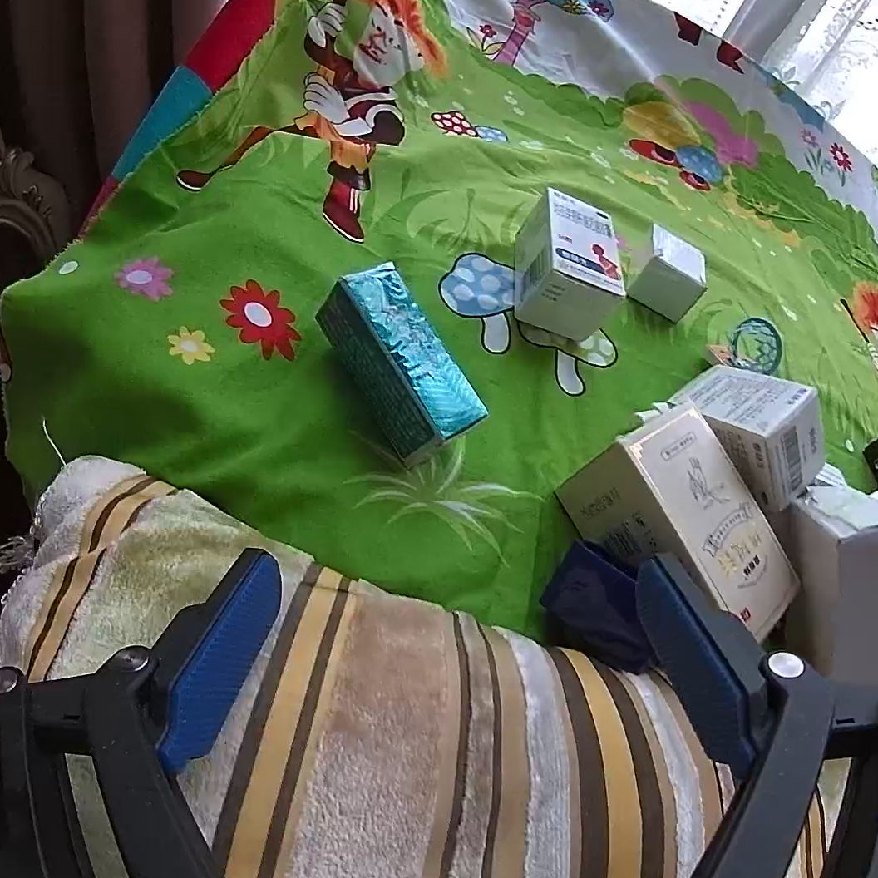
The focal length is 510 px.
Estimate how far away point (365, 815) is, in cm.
8.2
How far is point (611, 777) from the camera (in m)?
0.105
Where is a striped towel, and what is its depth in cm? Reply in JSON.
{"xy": [382, 737], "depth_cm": 9.8}
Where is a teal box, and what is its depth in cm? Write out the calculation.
Location: (398, 362)
Opposite edges: (346, 275), (446, 442)
Span in the image = √((446 − 346)² + (442 − 275)²) = 195 px
Actual span ≈ 6.9 cm
Depth = focal length × actual span ÷ span in the image = 510 × 6.9 ÷ 195 = 18.0 cm
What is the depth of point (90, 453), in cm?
15.2
